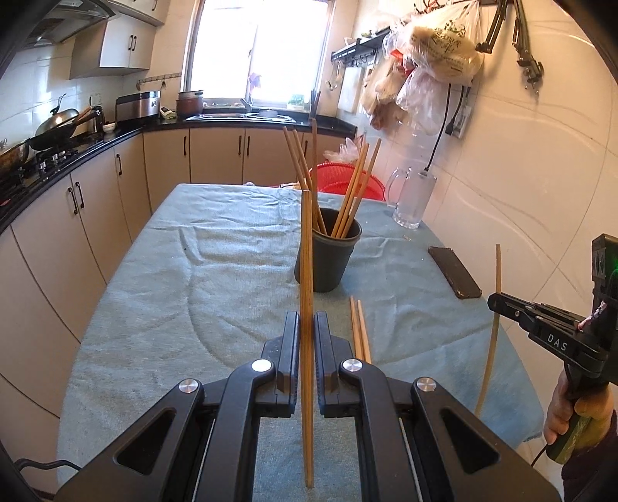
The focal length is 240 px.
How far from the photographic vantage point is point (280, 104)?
171.2 cm

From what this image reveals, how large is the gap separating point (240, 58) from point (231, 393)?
2.23 meters

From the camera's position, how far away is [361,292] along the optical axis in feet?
1.21

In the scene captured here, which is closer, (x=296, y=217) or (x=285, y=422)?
(x=285, y=422)

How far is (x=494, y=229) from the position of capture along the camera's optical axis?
1.593ft

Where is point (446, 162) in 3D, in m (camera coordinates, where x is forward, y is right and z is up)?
(0.651, 0.467, 0.318)

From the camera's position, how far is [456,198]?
2.050 ft

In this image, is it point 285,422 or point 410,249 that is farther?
point 410,249

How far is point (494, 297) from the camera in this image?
180mm

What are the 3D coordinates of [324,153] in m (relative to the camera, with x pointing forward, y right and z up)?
(1.322, 0.104, 0.617)

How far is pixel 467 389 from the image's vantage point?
240mm

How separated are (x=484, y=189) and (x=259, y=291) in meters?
0.64

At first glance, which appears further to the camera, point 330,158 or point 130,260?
point 330,158

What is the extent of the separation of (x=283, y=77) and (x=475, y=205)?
1822 mm

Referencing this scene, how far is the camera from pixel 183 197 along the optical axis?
0.51 m

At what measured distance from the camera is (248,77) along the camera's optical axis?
137.0 cm

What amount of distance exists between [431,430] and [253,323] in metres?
0.27

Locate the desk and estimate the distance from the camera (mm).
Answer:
(155, 309), 265 mm
